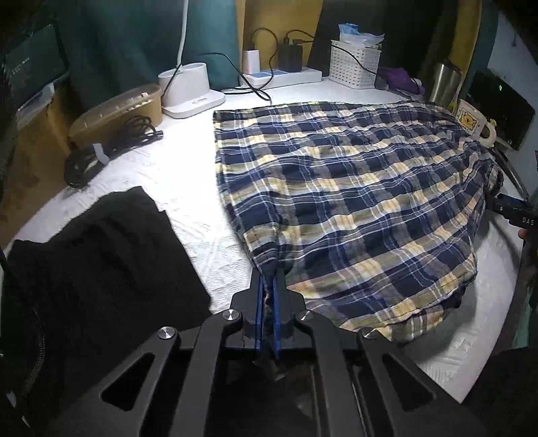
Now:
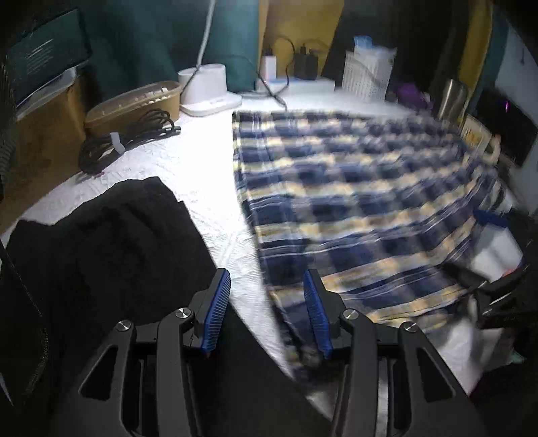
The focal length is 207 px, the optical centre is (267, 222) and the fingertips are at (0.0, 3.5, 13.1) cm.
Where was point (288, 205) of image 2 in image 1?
[271, 204]
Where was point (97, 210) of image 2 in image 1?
[83, 227]
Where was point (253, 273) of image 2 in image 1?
[236, 282]
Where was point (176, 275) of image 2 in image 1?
[160, 289]
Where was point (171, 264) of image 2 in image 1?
[154, 278]
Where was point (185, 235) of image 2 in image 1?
[167, 247]
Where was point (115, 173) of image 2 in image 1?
[100, 185]
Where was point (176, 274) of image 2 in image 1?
[160, 287]
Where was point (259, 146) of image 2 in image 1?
[241, 146]
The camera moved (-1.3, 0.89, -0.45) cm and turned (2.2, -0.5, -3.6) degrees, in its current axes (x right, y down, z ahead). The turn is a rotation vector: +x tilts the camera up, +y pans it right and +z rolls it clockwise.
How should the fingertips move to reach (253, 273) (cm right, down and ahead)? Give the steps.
Same point in image 1: (236, 282)
Lens distortion: small
Without the rotation = (236, 282) rotated by (-2.2, 0.5, 3.6) degrees = (233, 289)
Shift in x = 233 - 253 = -20 px
Pixels from centre = 233 - 267 = -34 px
Depth = (focal length * move right - pixels from centre * move ahead) / shift = (207 * (-1.3) - (-34) * (-0.45)) / (-20) = (-269.1 - 15.3) / (-20) = -284.4 / (-20) = 14.2 cm
Right of the camera = (x - centre x) * depth / focal length = (253 - 267) * 14.2 / 207 = -1.0 cm
Down from the camera = (y - centre y) * depth / focal length = (273 - 222) * 14.2 / 207 = 3.5 cm
From the fingertips = (right, down, depth) - fingertips = (-1.0, 3.5, 14.2) - (0.0, 3.5, 13.1) = (-1.0, 0.0, 1.1) cm
Between the fingers? maybe
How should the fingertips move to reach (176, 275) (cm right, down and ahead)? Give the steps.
Same point in image 1: (160, 289)
Lens distortion: too large to triangulate
Depth ~ 12.0 cm
Right of the camera ~ -5.8 cm
Down from the camera ~ 3.4 cm
From the fingertips = (right, down, depth) - fingertips = (-5.8, 3.4, 12.0) - (0.0, 3.5, 13.1) = (-5.8, -0.1, -1.1) cm
Between the fingers? no
